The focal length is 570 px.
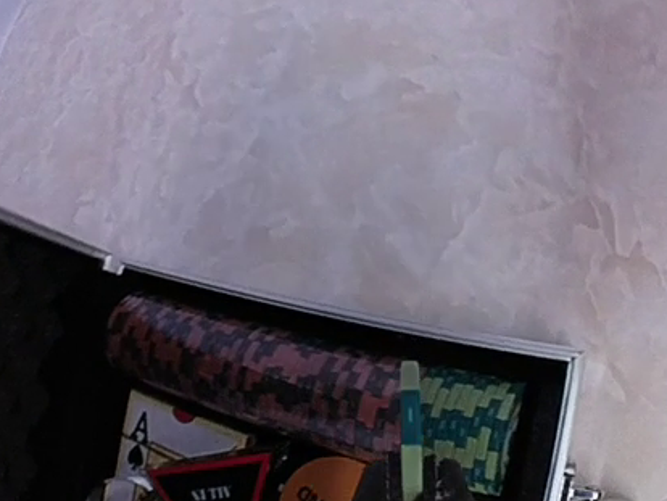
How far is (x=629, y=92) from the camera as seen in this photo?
214mm

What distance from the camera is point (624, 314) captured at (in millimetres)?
195

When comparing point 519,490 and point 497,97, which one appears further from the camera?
point 497,97

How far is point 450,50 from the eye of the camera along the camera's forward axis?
0.832 feet

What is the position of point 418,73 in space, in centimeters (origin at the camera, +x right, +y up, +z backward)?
(3.9, 8.3, -25.7)

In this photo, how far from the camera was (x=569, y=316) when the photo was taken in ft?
0.668

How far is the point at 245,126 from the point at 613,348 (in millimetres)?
205

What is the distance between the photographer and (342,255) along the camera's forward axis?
249 millimetres

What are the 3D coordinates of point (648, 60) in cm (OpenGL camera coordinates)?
(13.7, 8.3, -21.3)

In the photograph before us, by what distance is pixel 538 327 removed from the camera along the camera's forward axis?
207 mm

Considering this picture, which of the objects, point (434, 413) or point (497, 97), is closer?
point (434, 413)

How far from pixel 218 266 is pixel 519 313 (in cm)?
14.3

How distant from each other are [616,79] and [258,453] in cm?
21.2

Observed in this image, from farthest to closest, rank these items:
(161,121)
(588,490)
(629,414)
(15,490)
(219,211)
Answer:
(161,121) > (219,211) > (15,490) > (629,414) > (588,490)

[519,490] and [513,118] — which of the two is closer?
[519,490]

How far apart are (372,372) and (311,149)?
12.3 cm

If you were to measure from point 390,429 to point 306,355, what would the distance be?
0.134 feet

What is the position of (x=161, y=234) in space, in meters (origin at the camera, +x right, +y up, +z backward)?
(-0.091, 0.007, -0.294)

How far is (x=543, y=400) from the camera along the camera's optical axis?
6.75 inches

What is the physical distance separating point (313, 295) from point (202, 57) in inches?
6.51

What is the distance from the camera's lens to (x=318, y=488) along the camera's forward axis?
195 millimetres

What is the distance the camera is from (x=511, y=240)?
220 millimetres

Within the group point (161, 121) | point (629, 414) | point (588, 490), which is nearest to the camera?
point (588, 490)
